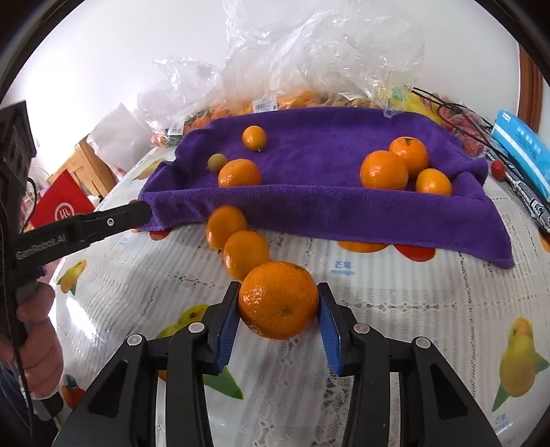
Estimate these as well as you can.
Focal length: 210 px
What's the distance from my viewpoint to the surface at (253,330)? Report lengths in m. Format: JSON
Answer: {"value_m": 0.100}
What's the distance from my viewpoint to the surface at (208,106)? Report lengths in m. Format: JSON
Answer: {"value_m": 0.366}
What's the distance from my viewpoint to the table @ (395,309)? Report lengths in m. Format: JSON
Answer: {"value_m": 0.112}
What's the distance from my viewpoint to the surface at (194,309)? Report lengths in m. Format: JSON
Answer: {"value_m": 0.139}
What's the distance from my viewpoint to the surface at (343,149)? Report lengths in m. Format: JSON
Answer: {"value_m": 0.237}
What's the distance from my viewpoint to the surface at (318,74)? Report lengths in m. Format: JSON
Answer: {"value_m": 0.277}
